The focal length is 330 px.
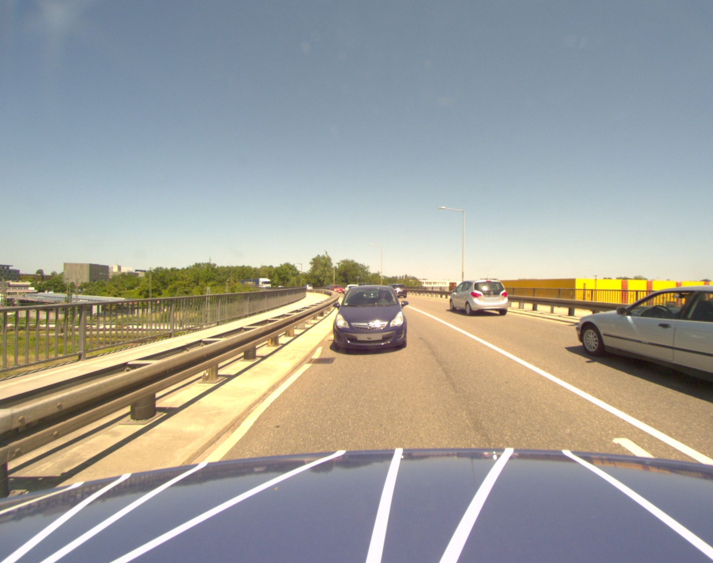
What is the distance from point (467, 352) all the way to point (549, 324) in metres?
5.83

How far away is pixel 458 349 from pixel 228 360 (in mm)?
5027

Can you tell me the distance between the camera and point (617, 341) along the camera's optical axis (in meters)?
4.94

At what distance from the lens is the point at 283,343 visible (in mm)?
8705

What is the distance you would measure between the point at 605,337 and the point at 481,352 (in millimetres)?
2510

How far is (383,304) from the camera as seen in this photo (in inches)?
353

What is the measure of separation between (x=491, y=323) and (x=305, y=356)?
7796 millimetres

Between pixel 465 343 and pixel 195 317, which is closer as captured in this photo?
pixel 465 343

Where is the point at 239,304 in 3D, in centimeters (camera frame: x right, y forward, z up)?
(-413, 1261, -84)

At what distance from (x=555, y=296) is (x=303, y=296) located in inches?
759

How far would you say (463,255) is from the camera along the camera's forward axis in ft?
101

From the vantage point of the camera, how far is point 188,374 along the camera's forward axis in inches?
153

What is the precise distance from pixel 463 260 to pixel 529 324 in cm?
2054

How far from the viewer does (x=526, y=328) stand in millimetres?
10276

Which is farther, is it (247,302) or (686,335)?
(247,302)

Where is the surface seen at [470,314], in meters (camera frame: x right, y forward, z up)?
(5.70, 15.44, -1.60)

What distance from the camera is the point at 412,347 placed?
26.8 feet

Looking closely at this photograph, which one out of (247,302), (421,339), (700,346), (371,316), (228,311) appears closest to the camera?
(700,346)

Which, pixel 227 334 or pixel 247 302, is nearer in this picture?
pixel 227 334

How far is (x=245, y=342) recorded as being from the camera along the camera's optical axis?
534 cm

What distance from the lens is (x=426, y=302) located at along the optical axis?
2491cm

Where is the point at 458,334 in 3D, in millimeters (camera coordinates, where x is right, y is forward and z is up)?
(3159, 9614, -1634)

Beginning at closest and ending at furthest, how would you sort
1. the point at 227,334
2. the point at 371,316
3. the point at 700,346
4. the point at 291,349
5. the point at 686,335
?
1. the point at 700,346
2. the point at 686,335
3. the point at 371,316
4. the point at 291,349
5. the point at 227,334
